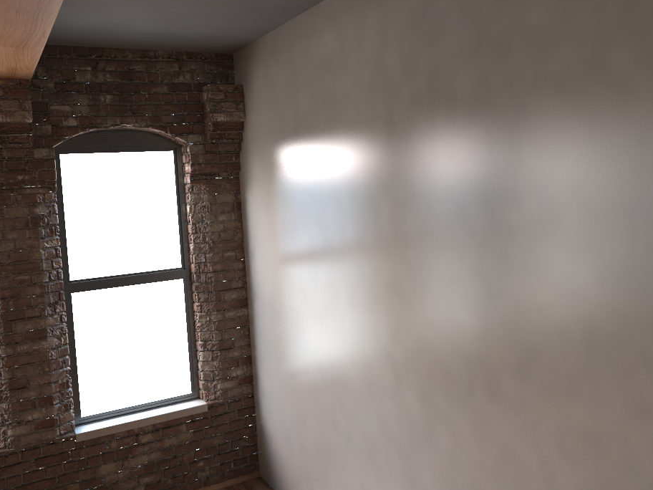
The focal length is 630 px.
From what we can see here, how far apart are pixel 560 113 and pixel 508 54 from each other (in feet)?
1.15

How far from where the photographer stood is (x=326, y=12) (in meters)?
3.57

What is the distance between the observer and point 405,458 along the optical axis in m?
3.33

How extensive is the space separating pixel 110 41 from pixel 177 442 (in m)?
2.97

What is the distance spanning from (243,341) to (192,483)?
1.13 m

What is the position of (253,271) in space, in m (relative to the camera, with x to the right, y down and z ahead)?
(-0.57, 0.21, 4.98)

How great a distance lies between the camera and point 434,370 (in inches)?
119

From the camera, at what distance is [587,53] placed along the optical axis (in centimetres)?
208

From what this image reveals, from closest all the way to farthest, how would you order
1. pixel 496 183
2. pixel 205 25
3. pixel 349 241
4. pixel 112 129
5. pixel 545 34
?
pixel 545 34, pixel 496 183, pixel 349 241, pixel 205 25, pixel 112 129

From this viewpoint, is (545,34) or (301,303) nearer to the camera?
(545,34)

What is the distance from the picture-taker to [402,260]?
316 centimetres

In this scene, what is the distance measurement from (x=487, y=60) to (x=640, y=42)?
0.68 m

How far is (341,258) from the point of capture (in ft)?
12.2

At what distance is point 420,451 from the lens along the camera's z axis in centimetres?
320

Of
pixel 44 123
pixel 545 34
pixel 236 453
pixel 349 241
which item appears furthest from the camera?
pixel 236 453

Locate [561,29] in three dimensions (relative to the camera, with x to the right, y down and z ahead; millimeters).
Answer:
(820, -750, 2159)

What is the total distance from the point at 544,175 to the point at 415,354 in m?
1.22

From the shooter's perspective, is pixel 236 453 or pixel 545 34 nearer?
pixel 545 34

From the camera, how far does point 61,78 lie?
435 cm

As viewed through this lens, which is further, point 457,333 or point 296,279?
point 296,279

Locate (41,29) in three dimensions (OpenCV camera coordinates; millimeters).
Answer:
(-1313, -990, 2905)

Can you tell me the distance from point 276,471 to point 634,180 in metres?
3.78

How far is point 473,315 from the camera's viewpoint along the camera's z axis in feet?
8.97
